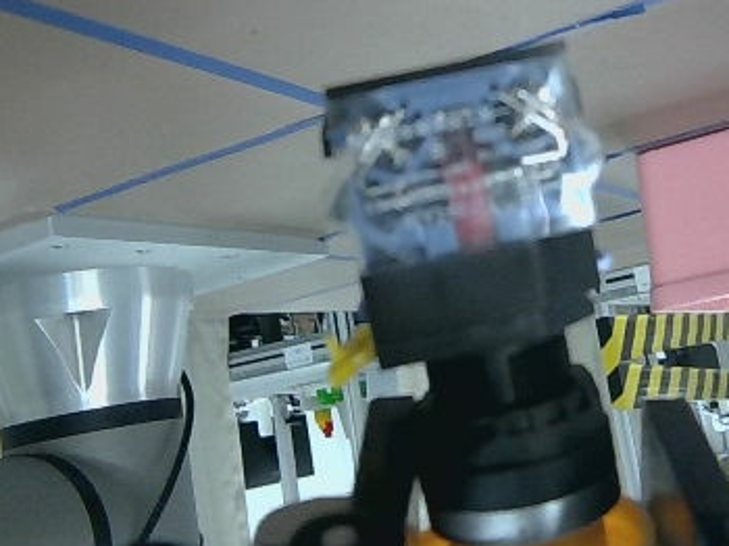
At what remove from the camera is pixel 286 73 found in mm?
376

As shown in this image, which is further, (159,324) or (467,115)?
(159,324)

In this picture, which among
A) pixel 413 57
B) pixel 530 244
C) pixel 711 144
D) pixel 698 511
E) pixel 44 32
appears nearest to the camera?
pixel 698 511

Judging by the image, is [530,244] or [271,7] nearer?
[530,244]

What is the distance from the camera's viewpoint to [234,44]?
340mm

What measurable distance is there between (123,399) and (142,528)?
0.261 ft

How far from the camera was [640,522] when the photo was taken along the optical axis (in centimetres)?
14.1

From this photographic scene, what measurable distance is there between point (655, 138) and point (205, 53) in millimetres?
325

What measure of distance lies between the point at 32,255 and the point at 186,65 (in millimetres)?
245

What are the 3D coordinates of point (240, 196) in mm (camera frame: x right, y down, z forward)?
(-68, -43, 551)

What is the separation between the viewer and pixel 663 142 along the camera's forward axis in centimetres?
58.3

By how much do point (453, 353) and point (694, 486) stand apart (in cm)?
3.7

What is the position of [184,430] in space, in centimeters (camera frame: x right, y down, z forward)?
(-11.7, 10.2, 66.6)

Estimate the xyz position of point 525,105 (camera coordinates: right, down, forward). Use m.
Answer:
(0.022, -0.023, 0.132)

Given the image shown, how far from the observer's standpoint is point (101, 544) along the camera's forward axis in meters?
0.595

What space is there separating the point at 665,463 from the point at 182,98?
296 millimetres

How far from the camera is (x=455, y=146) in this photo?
13.2cm

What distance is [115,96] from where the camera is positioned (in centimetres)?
37.6

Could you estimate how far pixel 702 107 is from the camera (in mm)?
515

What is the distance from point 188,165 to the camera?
0.480 metres

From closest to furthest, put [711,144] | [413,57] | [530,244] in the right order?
[530,244]
[413,57]
[711,144]

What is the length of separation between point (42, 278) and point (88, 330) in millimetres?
42

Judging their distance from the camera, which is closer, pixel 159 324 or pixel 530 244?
pixel 530 244
